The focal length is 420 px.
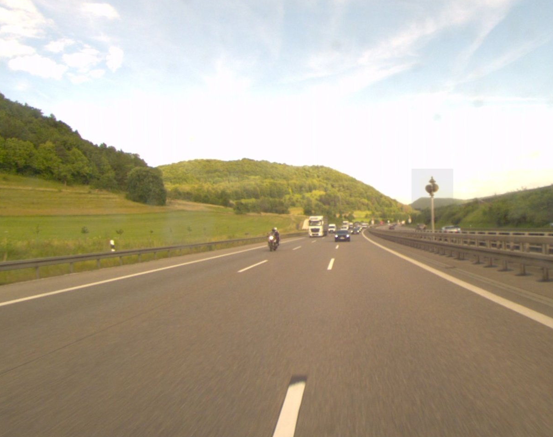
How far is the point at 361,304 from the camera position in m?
8.71

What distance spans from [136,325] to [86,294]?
5355 millimetres

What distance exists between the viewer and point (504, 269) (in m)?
13.0

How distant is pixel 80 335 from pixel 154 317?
4.67ft

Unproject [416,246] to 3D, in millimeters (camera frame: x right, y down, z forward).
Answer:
(9927, 1933, 27757)

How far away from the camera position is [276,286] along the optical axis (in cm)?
1254

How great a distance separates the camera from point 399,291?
10.2 m

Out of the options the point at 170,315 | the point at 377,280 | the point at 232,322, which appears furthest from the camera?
the point at 377,280

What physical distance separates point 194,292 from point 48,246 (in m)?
17.2

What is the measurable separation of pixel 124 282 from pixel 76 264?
26.7 feet

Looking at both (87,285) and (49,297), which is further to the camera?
(87,285)

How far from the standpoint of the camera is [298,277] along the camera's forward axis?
14.6 meters

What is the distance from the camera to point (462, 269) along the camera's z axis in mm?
14524

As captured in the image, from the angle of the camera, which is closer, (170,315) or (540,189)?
(170,315)

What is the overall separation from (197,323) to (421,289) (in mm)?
5850

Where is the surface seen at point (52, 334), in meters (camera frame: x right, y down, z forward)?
(-3.70, 2.00, 7.82)

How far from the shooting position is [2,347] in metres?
7.14

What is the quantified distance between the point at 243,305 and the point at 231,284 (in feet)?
13.0

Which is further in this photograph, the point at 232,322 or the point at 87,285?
the point at 87,285

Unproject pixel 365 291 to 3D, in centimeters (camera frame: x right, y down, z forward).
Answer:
(240, 190, 1057)

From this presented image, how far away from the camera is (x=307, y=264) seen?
19.4 m

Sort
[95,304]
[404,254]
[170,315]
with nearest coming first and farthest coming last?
[170,315] → [95,304] → [404,254]

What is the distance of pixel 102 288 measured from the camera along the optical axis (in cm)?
1392
